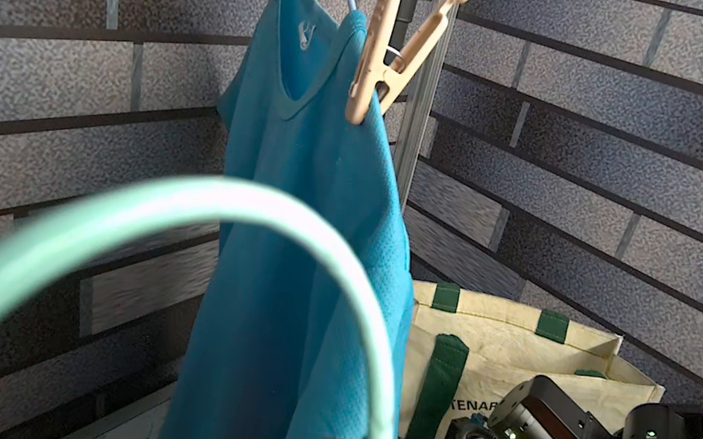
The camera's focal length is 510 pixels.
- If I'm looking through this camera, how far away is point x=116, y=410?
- Close to 72.5 cm.
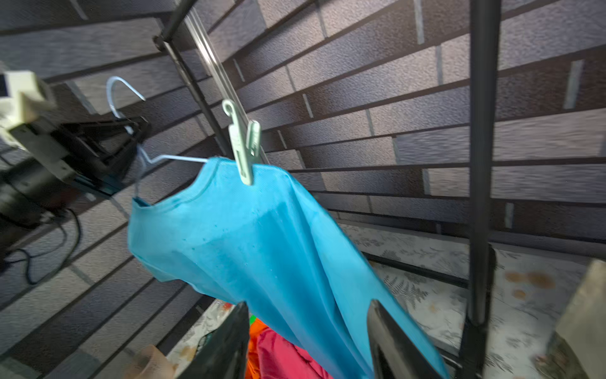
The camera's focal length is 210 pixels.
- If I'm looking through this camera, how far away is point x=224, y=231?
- Close to 25.2 cm.
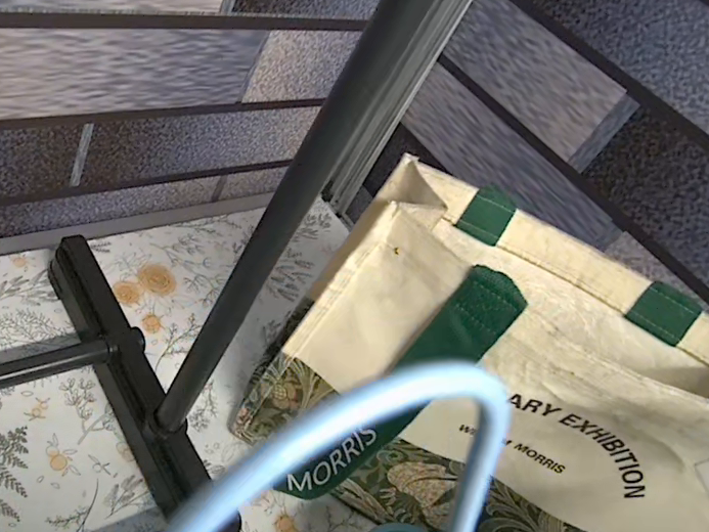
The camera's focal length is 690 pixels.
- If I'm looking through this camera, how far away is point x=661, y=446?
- Close to 54.5 cm.
